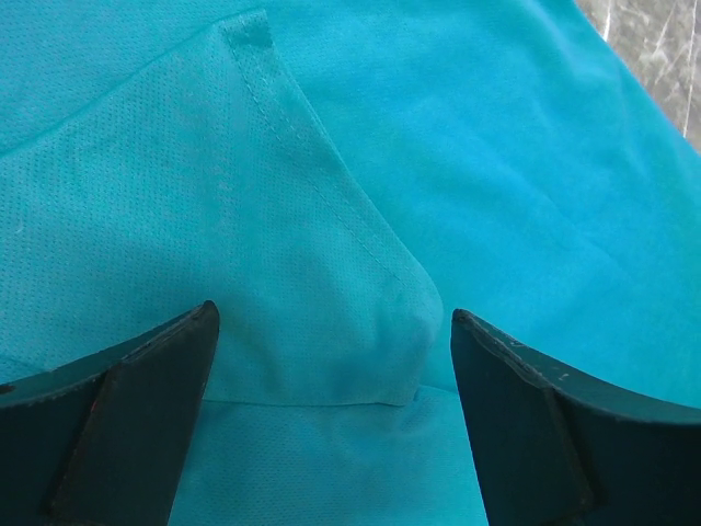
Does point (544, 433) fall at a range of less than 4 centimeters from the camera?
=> No.
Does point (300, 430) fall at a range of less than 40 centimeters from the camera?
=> Yes.
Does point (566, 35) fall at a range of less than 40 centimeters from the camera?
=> Yes.
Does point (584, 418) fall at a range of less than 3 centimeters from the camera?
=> No.
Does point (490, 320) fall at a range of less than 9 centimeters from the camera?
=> No.
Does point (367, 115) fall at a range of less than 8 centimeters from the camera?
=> No.
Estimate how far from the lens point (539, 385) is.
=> 8.2 centimeters.
